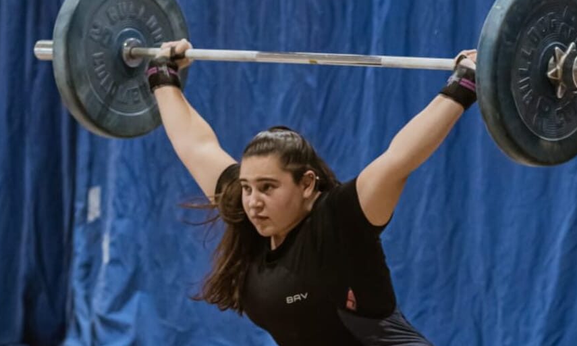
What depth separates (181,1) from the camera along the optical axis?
36.1 ft

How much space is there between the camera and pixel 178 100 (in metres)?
6.85

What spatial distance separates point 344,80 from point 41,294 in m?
2.54

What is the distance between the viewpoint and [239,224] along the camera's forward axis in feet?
20.3

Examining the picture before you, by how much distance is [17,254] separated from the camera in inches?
480

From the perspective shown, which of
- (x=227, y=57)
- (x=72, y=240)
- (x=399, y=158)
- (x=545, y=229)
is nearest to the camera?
(x=399, y=158)

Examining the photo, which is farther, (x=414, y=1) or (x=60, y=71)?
(x=414, y=1)

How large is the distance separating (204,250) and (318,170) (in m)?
4.89

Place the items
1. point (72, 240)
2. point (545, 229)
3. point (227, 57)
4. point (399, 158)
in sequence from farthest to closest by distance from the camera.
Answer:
point (72, 240)
point (545, 229)
point (227, 57)
point (399, 158)

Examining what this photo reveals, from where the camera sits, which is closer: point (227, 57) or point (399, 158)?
point (399, 158)

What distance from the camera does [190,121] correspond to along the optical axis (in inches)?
263

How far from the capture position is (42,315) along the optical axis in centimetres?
1212

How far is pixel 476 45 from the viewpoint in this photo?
9649 millimetres

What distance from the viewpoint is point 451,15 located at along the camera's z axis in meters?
9.67

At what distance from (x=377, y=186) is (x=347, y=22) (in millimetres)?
4601

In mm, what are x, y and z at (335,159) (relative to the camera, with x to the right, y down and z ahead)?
(187, -55, 10194)

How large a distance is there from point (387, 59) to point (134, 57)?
1321 millimetres

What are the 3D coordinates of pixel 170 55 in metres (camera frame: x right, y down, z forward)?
(-0.33, -0.32, 7.11)

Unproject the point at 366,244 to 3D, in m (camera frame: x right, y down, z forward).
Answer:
(0.17, 0.16, 5.74)

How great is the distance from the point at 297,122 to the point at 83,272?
4.90 feet

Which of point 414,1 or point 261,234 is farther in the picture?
point 414,1

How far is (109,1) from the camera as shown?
24.9 feet

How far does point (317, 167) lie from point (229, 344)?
4664mm
